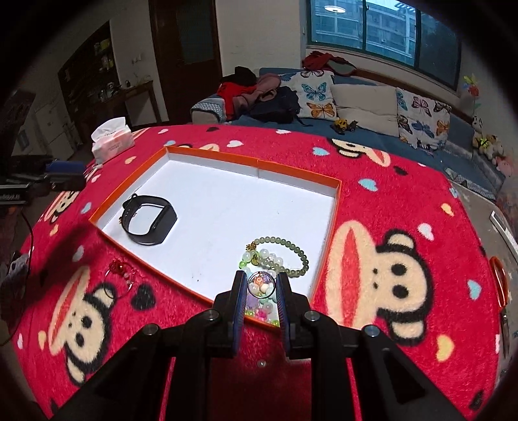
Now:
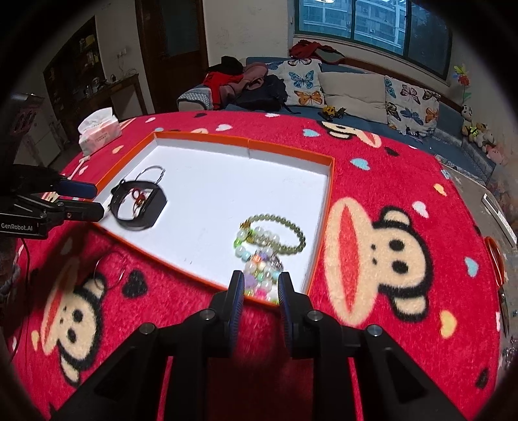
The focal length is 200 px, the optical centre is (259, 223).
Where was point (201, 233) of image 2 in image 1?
[209, 252]
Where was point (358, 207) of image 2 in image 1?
[362, 230]
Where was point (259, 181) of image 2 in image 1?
[267, 202]
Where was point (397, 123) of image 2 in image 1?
[408, 136]
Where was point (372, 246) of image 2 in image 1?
[374, 270]
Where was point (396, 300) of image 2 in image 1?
[393, 323]
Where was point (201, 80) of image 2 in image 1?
[215, 89]
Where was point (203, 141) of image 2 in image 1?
[213, 159]
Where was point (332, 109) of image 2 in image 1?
[344, 122]
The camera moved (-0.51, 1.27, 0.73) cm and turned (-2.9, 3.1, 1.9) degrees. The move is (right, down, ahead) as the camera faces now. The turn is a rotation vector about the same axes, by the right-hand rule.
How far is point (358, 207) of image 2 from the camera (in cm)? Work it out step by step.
Match in image 1: (362, 230)
Lens distortion: too large to triangulate
Estimated depth ≈ 21.5 cm
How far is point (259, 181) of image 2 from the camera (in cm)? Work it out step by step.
Match in image 1: (267, 202)
Lens distortion: small
With the camera's turn undone = (267, 202) rotated by (2.9, -3.1, -1.9) degrees = (255, 192)
Shift in y = 192 − 181 = 11 px
Pixels from centre = 192 − 223 = -31 px
Depth = (focal length × move down − pixels from centre × move ahead) ÷ shift = (200 × 1.27 − (-31) × 0.73) ÷ 11 = (254 − (-22.63)) ÷ 11 = 276.63 ÷ 11 = 25.1 cm
